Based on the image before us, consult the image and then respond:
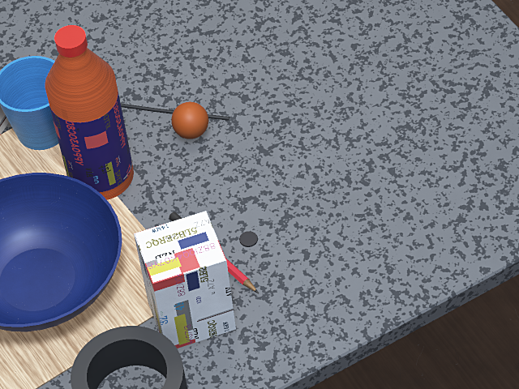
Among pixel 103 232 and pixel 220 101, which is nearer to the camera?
pixel 103 232

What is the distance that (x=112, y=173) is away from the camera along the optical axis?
1.741m

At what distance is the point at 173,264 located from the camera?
156.7cm

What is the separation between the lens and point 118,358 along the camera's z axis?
1.631 meters

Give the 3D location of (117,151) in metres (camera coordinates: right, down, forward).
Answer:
(-0.145, -0.043, 1.723)

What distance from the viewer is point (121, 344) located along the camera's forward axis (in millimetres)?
1613

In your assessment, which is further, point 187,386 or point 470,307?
point 470,307

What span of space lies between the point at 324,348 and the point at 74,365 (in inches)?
9.59

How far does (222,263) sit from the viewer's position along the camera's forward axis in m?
1.569

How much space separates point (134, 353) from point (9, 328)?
12.2 cm

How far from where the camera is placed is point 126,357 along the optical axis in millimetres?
1634

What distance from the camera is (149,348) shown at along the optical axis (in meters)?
1.612

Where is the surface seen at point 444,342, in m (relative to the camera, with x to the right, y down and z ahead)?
(0.283, 0.226, 2.586)

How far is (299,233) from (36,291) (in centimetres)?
27.3

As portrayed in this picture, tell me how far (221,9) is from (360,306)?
0.436 metres

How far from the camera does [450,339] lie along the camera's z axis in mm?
2588

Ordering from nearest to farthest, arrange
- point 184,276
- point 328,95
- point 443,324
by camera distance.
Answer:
1. point 184,276
2. point 328,95
3. point 443,324
